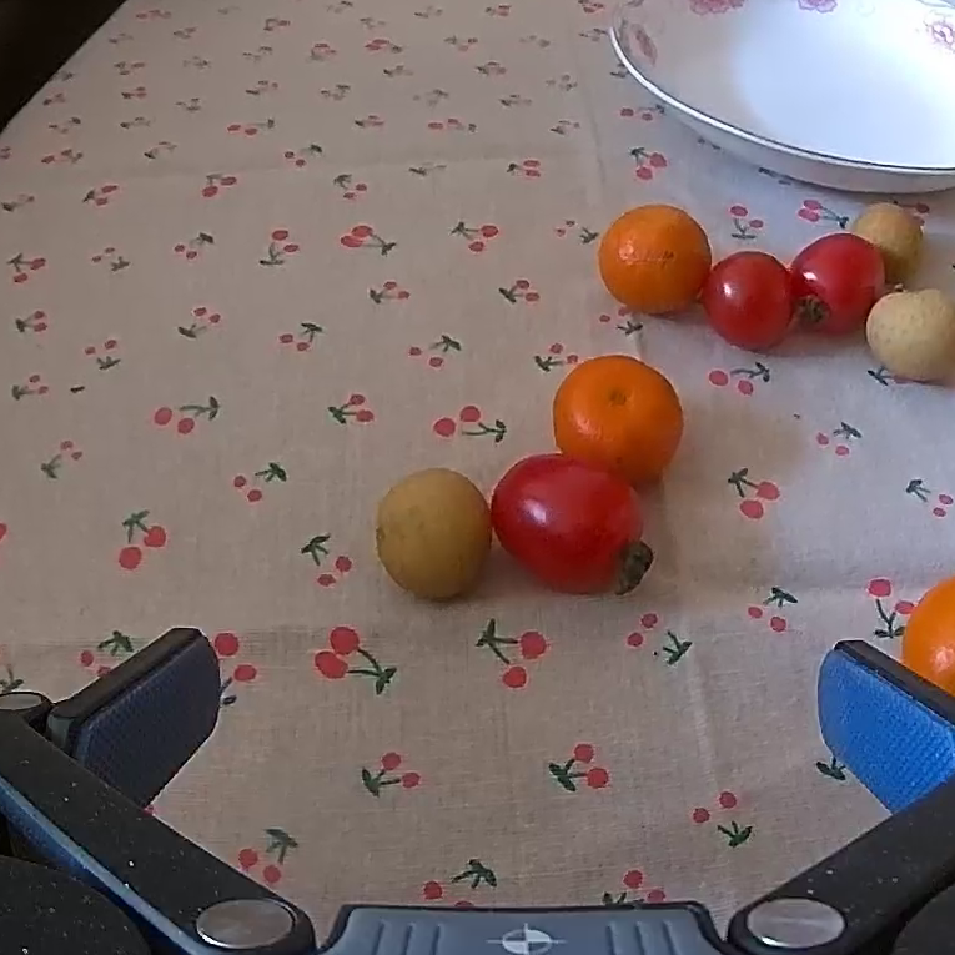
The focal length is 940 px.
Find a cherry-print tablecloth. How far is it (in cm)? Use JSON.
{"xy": [277, 287], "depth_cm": 29.7}
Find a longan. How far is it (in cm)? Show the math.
Location: (433, 533)
Opposite edges: (433, 468), (433, 602)
Size in the image = 602 - 468 = 134 px
True size ~ 3.1 cm
Distance = focal length * true size / size in the image = 940 * 3.1 / 134 = 21.7 cm
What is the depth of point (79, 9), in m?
0.499
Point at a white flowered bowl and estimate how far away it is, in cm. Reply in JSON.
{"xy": [842, 86], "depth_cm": 38.0}
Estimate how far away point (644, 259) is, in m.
0.271
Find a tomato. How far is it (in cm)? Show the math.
Location: (566, 522)
Opposite edges: (497, 483), (623, 554)
Size in the image = sqrt((623 - 497)**2 + (554 - 483)**2) = 145 px
True size ~ 3.4 cm
Distance = focal length * true size / size in the image = 940 * 3.4 / 145 = 22.0 cm
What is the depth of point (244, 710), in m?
0.203
